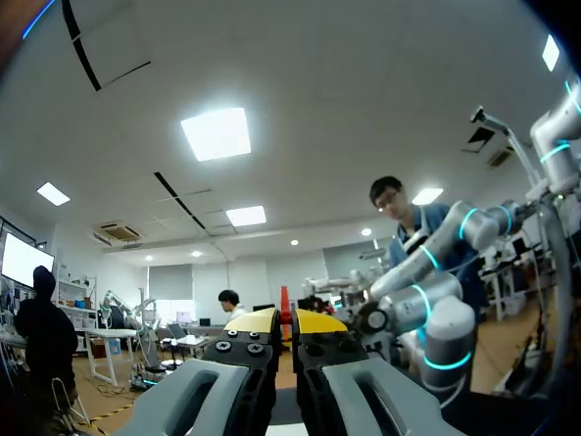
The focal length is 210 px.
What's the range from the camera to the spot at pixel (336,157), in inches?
approx. 93.5 in
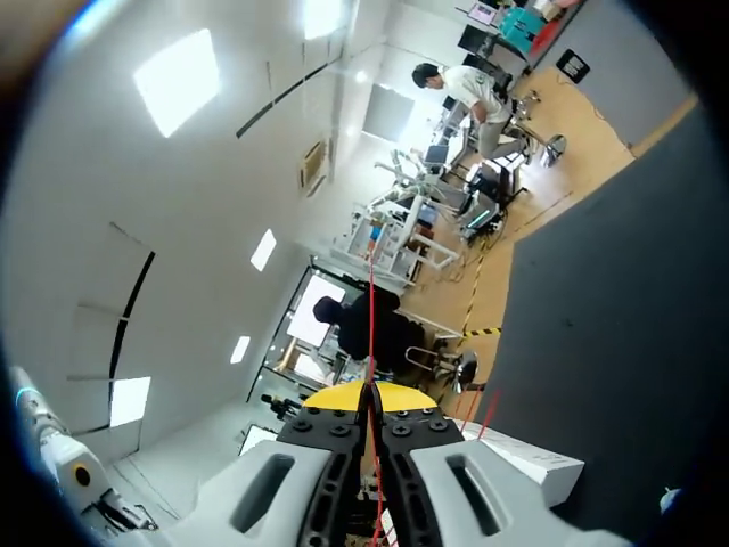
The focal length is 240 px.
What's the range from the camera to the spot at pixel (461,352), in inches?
approx. 76.5 in
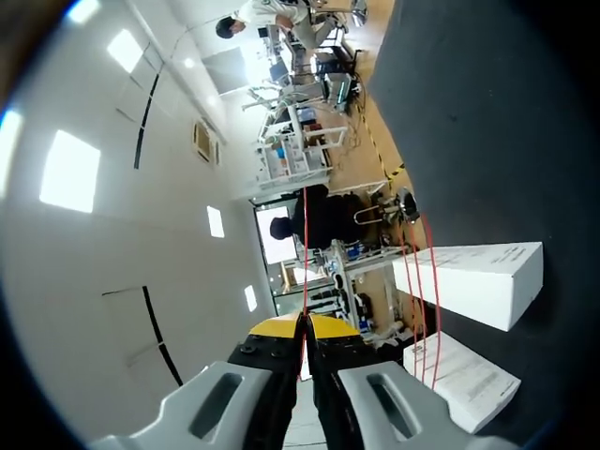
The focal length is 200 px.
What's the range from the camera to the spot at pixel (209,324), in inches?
approx. 95.8 in
